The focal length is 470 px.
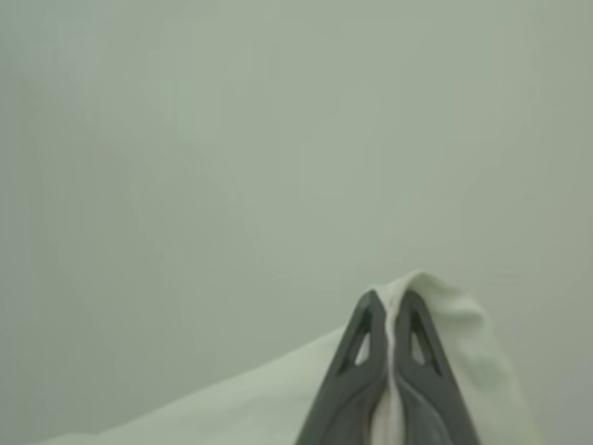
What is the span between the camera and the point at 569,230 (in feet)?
1.134

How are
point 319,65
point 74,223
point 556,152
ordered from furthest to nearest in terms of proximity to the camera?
1. point 74,223
2. point 319,65
3. point 556,152

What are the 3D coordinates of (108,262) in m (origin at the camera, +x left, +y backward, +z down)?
(0.172, -0.480, 0.037)

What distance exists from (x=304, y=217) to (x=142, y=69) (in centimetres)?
20.7

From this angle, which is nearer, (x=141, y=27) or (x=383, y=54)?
(x=383, y=54)

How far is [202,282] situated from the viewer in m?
0.460

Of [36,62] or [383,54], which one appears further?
[36,62]

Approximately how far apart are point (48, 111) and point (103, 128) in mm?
61

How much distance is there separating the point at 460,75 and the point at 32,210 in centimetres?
41.7

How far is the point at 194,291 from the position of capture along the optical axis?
1.525ft

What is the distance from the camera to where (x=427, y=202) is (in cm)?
38.5

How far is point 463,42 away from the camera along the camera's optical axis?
0.380 m

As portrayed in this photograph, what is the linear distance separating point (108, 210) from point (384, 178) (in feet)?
0.854

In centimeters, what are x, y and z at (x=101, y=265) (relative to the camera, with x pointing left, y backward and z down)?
(17.8, -48.2, 4.1)

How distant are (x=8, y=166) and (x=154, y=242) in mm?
165

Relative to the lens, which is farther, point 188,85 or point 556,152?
point 188,85

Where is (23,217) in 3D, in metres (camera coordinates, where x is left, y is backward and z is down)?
(0.254, -0.500, -0.004)

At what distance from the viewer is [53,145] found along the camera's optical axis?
49.6 centimetres

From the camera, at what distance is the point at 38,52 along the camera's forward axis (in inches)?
19.71

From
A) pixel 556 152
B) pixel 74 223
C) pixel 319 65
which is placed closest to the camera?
pixel 556 152

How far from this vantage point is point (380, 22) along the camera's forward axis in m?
0.404

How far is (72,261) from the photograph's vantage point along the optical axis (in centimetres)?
49.0

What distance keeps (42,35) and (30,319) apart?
0.898 ft
